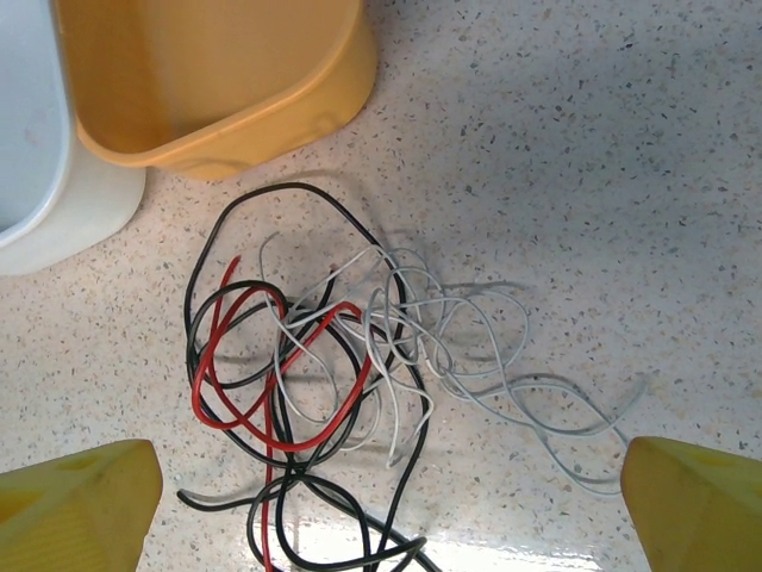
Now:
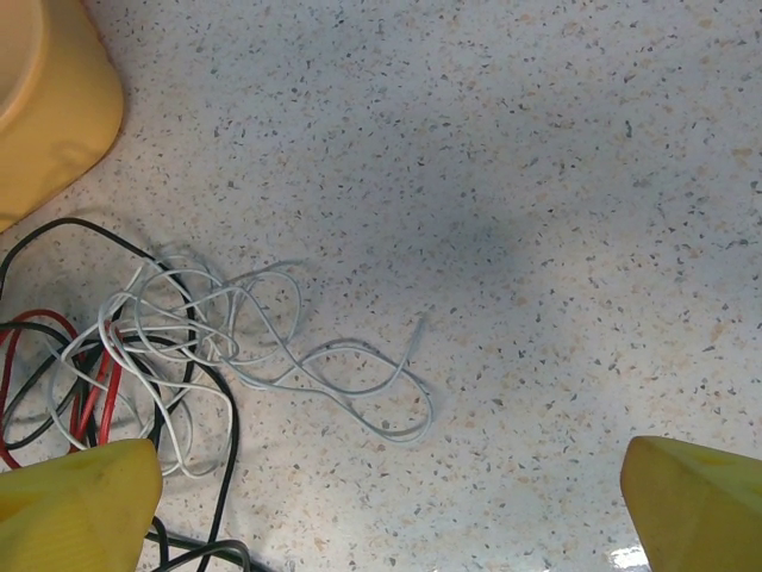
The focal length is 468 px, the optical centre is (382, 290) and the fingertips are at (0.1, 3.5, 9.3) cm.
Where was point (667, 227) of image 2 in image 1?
out of view
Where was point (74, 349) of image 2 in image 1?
[290, 313]
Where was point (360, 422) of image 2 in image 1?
[552, 458]
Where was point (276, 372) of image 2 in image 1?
[477, 386]
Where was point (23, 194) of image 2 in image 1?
[263, 150]
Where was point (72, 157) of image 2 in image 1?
[321, 126]
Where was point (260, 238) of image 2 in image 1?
[488, 252]
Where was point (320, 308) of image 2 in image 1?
[537, 338]
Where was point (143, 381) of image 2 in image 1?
[348, 359]
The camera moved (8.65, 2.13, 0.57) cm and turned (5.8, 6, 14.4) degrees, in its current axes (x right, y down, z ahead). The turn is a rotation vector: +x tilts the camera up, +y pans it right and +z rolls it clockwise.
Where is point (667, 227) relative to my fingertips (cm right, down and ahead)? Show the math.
Match in image 1: out of view, so can't triangulate
Depth ≈ 19.4 cm
Right of the camera = (x - centre x) · depth / focal length = (667 - 382) · 19.4 / 468 = 11.8 cm
Down from the camera = (y - centre y) · depth / focal length = (227 - 290) · 19.4 / 468 = -2.6 cm
Offset = (right, down, depth) - fingertips = (11.8, -2.6, 19.4) - (0.1, 3.5, 9.3) = (11.7, -6.1, 10.1) cm
Between the fingers? no
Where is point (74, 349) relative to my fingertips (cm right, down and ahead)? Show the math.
Match in image 1: (290, 313)
Lens distortion: small
Corrected for the turn = (290, 313) rotated by (-5.8, -6, -14.4) degrees = (252, 391)
Parallax in x = 252 - 74 = 178 px
Pixels from centre = 252 - 382 = -130 px
Depth = (focal length · move right - pixels from centre · move ahead) / parallax = (468 · 8.65 - (-130) · 0.57) / 178 = (4048.2 - (-74.1)) / 178 = 4122.3 / 178 = 23.2 cm
Right of the camera ≈ -15.5 cm
Down from the camera ≈ 2.9 cm
Offset = (right, down, depth) - fingertips = (-15.5, 2.9, 23.2) - (0.1, 3.5, 9.3) = (-15.6, -0.6, 13.9) cm
Between the fingers? no
